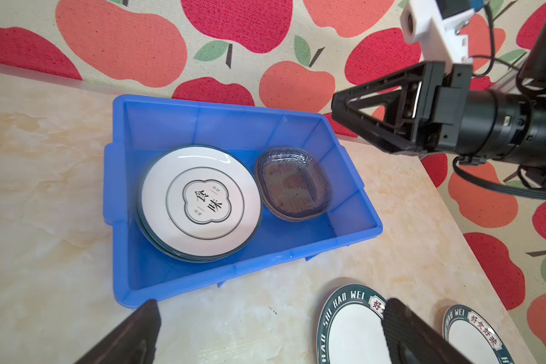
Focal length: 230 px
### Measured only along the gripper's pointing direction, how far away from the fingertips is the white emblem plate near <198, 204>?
Around 22.9 centimeters to go.

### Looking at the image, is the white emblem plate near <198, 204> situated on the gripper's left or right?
Left, as far as I can tell.

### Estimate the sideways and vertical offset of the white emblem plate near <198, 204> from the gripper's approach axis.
Move the gripper 10.7 centimeters left and 9.9 centimeters down.

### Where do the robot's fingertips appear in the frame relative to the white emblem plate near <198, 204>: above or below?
In the frame, the robot's fingertips are below the white emblem plate near <198, 204>.

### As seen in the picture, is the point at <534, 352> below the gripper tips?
Yes.

